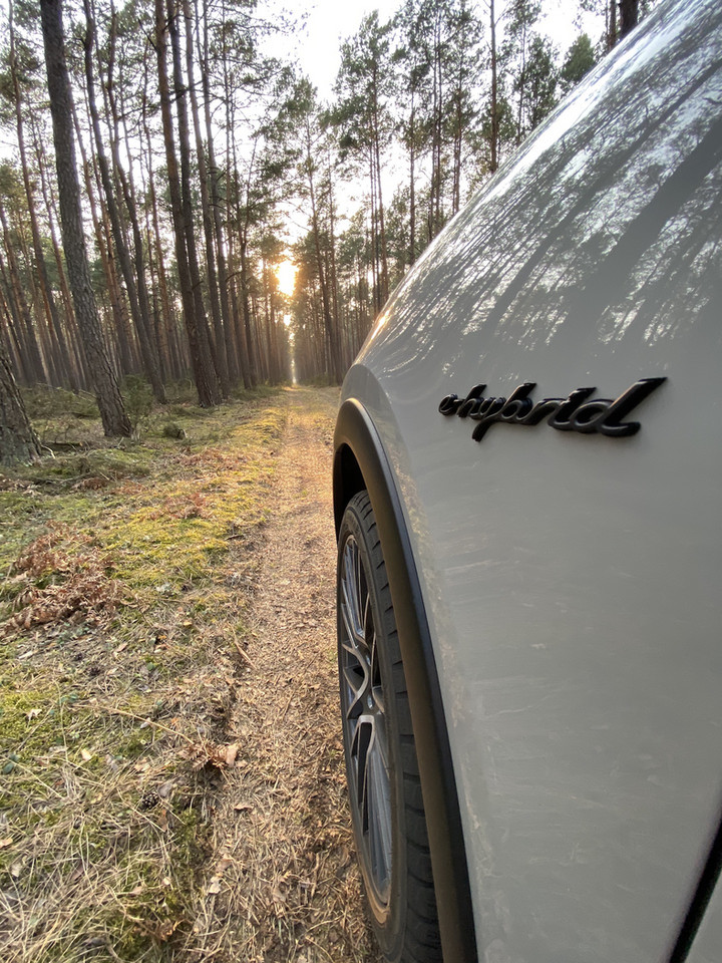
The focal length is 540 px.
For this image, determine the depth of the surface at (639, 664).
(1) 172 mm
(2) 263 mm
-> (2) 263 mm
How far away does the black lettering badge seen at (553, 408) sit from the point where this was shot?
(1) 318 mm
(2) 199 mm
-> (1) 318 mm
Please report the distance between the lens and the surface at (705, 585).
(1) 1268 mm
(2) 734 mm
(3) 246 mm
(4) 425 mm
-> (3) 246 mm
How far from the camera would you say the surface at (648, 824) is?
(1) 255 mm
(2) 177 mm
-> (1) 255 mm
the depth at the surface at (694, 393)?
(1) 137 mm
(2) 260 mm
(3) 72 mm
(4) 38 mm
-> (2) 260 mm
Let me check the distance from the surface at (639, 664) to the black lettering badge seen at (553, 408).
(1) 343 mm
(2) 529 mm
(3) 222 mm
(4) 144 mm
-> (4) 144 mm
